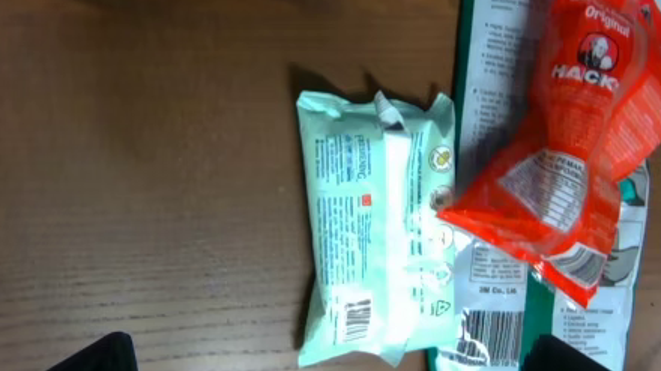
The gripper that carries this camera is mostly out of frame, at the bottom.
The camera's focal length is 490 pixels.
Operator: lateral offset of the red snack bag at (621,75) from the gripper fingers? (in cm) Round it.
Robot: Right: 13 cm.
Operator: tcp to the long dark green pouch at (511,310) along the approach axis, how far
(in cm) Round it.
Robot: 14 cm.
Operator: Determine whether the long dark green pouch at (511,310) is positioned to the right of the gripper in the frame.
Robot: Yes.
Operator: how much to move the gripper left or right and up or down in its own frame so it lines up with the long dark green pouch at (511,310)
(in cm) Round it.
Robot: Right: 10 cm, down: 10 cm.
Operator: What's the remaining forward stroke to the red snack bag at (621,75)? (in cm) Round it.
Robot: 14 cm.
